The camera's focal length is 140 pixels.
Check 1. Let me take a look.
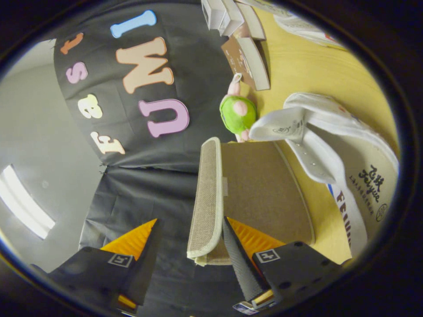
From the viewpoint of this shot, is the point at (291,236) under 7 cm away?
no

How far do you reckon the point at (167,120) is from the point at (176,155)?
The point at (176,155) lies at a distance from the point at (167,120) of about 37.1 cm.

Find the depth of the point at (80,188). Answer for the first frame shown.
The z-distance from the camera to the point at (80,188) is 110.2 cm.

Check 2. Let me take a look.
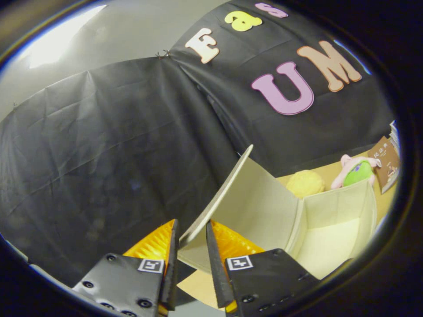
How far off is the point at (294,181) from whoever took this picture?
The camera depth at the point at (294,181) is 51.1 cm.

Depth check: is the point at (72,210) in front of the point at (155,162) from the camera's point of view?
yes

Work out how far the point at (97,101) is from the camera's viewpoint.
From the look of it, the point at (97,101) is 53.9 cm from the camera.

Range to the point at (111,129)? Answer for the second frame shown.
The point at (111,129) is at a depth of 55.6 cm.

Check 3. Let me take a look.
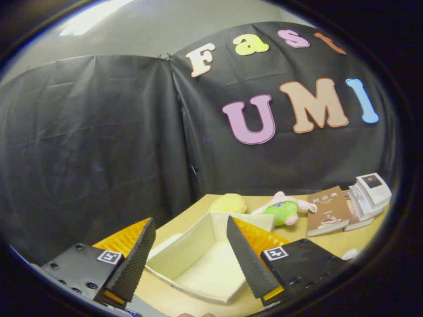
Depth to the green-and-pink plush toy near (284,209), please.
The distance from the camera to the green-and-pink plush toy near (284,209) is 41.8 cm.

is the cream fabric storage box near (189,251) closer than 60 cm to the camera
yes

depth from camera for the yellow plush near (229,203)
The yellow plush near (229,203) has a depth from the camera of 57.6 cm.

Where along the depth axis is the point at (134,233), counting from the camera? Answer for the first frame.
Relative to the camera, the point at (134,233) sits at a depth of 9.6 cm.

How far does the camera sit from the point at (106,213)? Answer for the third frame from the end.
In camera coordinates, the point at (106,213) has a depth of 92.6 cm.

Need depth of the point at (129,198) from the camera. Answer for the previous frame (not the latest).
Along the camera's viewing axis, the point at (129,198) is 51.0 cm out.

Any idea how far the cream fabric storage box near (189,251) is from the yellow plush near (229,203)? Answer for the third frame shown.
From the cream fabric storage box near (189,251) to the yellow plush near (229,203) it is 31.3 cm.

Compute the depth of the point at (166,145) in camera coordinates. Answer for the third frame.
Relative to the camera, the point at (166,145) sits at a depth of 97.3 cm.

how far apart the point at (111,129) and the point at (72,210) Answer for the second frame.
Taking depth into account, the point at (111,129) and the point at (72,210) are 46.6 cm apart.

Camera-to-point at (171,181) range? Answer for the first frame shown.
Measured from the camera, the point at (171,181) is 113.6 cm away.

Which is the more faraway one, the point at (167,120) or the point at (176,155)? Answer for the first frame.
Ranking the point at (167,120) and the point at (176,155) by depth, the farther comes out as the point at (176,155).

